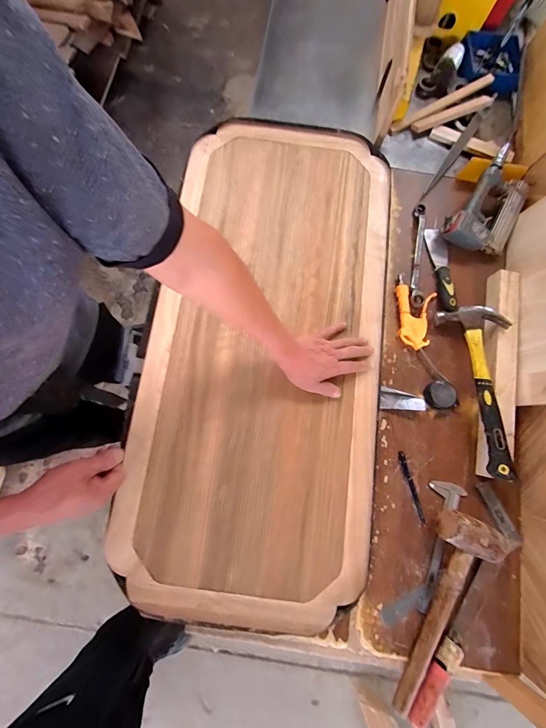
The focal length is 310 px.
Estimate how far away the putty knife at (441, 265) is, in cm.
67.0
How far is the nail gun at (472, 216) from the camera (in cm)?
68.2
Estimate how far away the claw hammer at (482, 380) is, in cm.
60.4
